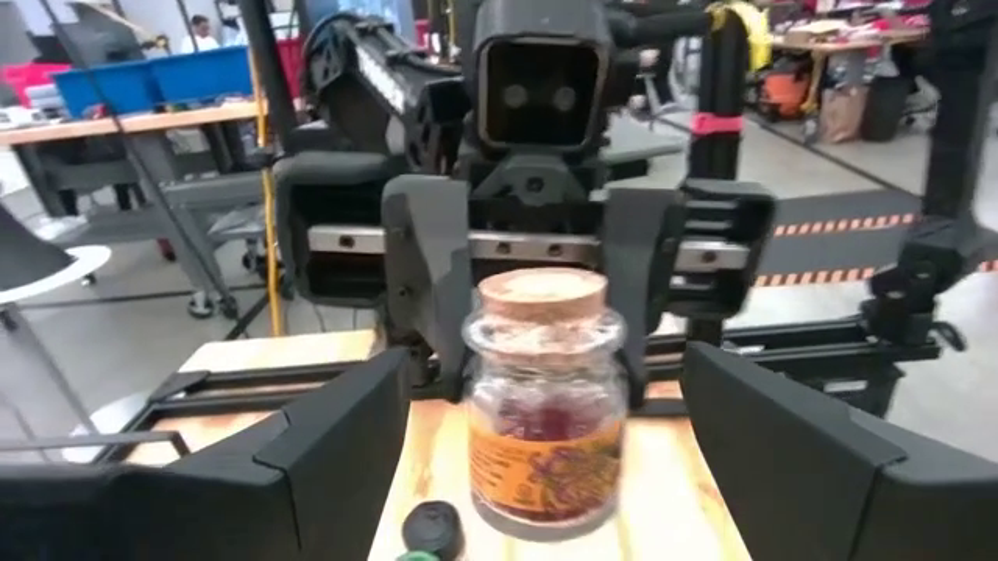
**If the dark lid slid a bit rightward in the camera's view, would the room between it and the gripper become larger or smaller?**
smaller

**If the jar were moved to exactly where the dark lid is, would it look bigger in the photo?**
no

